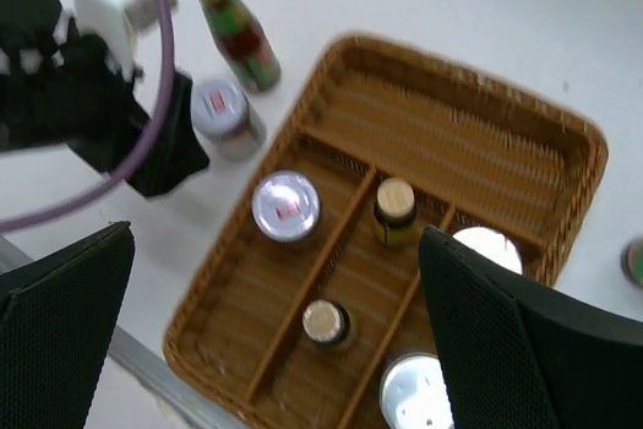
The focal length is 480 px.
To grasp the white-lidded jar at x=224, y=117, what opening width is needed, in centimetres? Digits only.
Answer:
5.5
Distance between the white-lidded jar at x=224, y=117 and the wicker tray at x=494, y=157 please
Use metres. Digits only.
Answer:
0.284
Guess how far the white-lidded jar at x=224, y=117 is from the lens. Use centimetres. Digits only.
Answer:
47.8
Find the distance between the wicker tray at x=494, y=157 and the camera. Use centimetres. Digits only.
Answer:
50.4
